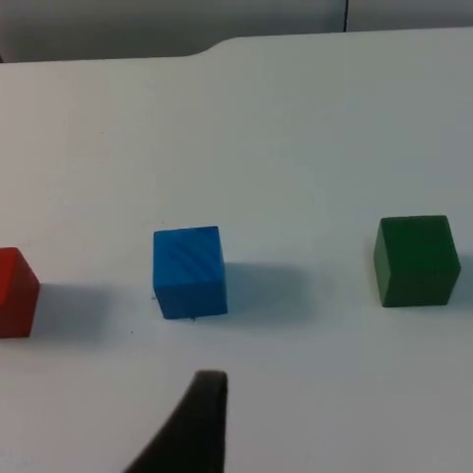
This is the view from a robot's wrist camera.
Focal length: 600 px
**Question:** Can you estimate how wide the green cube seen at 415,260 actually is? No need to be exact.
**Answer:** About 6 cm

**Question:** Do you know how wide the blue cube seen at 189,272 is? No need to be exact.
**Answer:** About 5 cm

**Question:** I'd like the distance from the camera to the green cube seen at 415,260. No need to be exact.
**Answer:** About 42 cm

